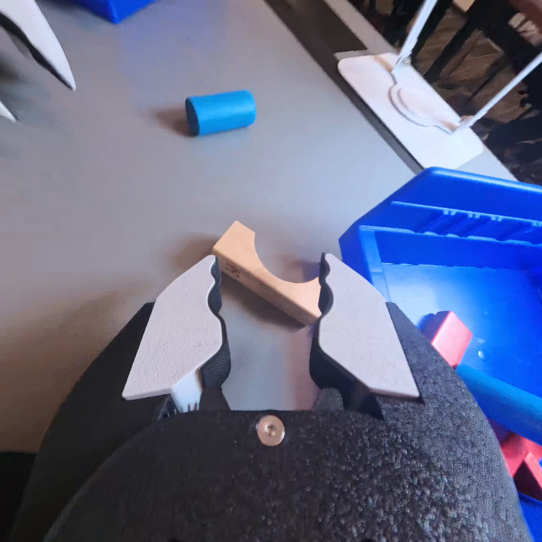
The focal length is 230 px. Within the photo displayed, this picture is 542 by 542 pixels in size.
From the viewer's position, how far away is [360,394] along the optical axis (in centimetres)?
6.3

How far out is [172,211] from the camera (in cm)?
18.7

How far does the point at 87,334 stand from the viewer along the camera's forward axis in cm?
14.3

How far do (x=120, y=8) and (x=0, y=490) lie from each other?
15.68 inches

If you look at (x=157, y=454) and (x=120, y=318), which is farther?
(x=120, y=318)

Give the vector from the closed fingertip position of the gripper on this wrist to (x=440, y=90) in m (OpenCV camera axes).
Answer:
(1.501, -1.590, 1.870)

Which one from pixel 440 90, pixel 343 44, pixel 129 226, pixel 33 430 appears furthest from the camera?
pixel 440 90

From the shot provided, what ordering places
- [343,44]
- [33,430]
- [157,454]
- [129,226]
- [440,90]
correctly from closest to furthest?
[157,454]
[33,430]
[129,226]
[343,44]
[440,90]

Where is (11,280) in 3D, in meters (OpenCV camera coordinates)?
(-0.162, 0.006, 0.142)

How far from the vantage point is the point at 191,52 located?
0.26 m

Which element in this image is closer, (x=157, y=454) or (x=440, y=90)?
(x=157, y=454)

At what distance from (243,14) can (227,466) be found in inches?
18.91

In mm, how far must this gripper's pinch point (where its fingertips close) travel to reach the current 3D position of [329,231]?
103

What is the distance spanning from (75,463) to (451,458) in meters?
0.08

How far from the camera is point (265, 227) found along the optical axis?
0.21 metres

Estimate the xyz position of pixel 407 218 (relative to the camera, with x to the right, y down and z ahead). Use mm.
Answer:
(98, -37, 163)

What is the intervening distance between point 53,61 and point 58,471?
0.23 meters

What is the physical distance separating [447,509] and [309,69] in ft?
1.38

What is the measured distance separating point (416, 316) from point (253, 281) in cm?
16.2

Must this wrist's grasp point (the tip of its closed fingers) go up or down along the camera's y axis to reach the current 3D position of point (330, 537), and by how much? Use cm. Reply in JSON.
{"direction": "down", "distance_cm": 5.1}

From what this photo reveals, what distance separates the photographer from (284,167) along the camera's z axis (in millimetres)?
238

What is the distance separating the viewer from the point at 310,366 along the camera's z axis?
0.08m

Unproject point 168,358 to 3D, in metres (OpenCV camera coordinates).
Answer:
(-0.031, 0.027, 0.069)

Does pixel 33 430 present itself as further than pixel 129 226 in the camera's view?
No

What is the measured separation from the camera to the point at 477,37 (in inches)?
56.31

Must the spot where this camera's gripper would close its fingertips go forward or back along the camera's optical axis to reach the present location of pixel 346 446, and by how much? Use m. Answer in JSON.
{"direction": "back", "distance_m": 0.097}

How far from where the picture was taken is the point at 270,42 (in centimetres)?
31.0
